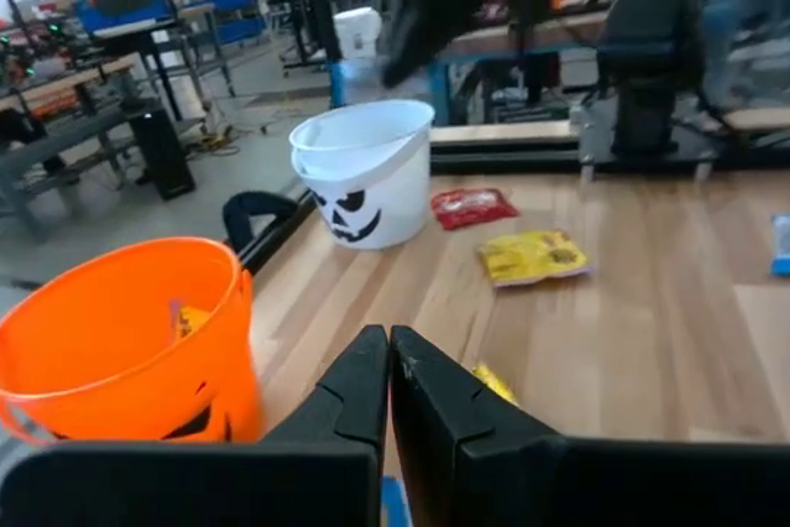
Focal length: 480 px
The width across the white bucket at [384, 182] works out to 128 mm.
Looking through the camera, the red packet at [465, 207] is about 512 mm away.
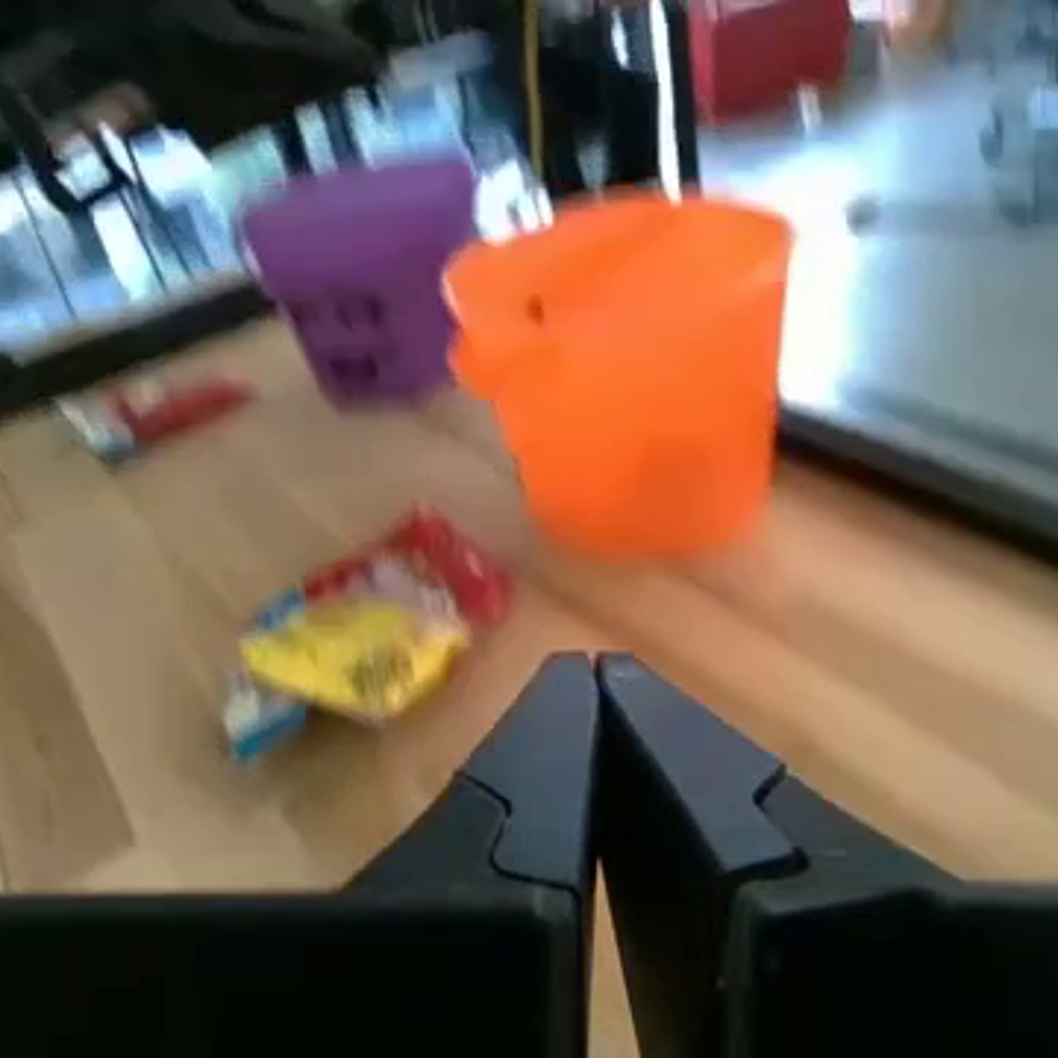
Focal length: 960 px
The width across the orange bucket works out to 128 mm.
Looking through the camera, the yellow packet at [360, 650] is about 355 mm away.
